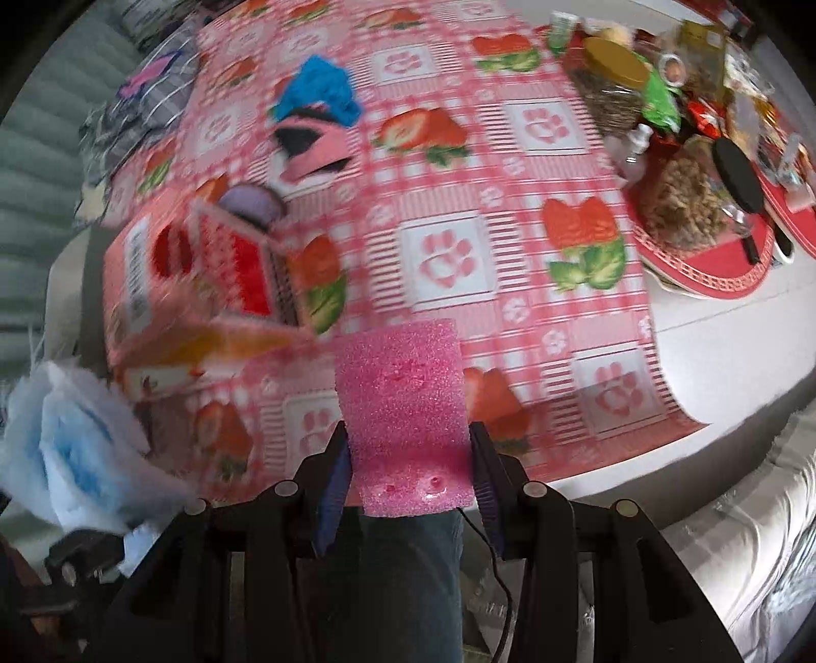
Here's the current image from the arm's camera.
Not the length, the width: how wide is the pink sponge at x=401, y=381? Tell me briefly.
Answer: roughly 1.6 in
How much distance separates the camera from the blue cloth at x=338, y=93? Tell me briefly.
Answer: It's 8.5 in away.
Give the 3D distance separating the red placemat at x=432, y=231 and the blue cloth at x=338, y=93. Tell me briefly.
Answer: ~6.6 in
Which is closer: the pink sponge at x=401, y=381, the red placemat at x=432, y=231? Tell me briefly.
Answer: Should be the pink sponge.
